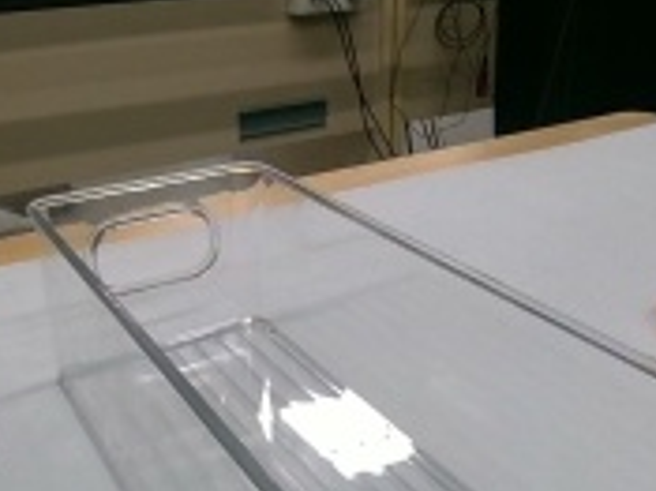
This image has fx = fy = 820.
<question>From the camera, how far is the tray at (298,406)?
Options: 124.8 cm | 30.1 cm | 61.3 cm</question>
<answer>30.1 cm</answer>
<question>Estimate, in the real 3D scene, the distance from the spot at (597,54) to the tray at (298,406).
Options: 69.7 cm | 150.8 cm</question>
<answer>150.8 cm</answer>
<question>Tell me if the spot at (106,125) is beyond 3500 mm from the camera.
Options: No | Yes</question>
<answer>No</answer>
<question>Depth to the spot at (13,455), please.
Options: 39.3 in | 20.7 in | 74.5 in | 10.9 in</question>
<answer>10.9 in</answer>
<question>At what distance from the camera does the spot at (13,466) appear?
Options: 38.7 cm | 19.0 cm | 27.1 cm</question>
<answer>27.1 cm</answer>
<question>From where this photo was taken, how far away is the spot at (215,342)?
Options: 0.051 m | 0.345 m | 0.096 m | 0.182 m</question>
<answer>0.345 m</answer>
